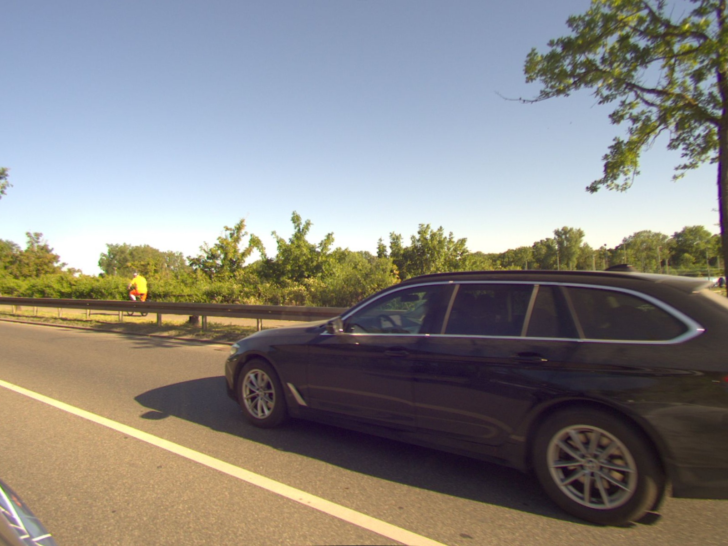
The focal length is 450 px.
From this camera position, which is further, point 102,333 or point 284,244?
point 284,244

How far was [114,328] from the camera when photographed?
12824 millimetres

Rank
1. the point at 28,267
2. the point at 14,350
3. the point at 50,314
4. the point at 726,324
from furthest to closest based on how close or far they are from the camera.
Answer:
the point at 28,267 > the point at 50,314 > the point at 14,350 > the point at 726,324

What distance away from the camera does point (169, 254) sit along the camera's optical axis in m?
31.2

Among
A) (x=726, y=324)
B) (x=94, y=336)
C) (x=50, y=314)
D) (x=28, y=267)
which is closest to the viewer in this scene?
(x=726, y=324)

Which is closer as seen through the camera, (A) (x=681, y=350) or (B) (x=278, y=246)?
(A) (x=681, y=350)

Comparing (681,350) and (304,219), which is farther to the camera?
(304,219)

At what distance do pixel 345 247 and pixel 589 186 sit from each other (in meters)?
9.77

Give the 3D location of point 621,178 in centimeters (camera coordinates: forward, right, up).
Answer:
(824, 468, 167)

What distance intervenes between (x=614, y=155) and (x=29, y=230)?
39.8 m

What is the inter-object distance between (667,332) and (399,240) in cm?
1454

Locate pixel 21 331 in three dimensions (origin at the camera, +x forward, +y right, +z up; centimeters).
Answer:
(1333, -1004, -165)

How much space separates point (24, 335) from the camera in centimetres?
1225

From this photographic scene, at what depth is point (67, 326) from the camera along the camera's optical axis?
13897 millimetres

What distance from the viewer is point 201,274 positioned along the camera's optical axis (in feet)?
67.5

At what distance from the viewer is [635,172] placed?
8.36 meters

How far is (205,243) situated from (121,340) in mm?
10966

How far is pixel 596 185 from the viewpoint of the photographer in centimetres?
828

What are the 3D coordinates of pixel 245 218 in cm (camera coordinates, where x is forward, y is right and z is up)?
(2205, -579, 259)

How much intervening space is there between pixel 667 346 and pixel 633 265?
949 mm

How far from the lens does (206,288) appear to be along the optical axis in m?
18.7

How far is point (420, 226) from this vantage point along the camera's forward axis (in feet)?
57.7

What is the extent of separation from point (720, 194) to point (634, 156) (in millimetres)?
2120
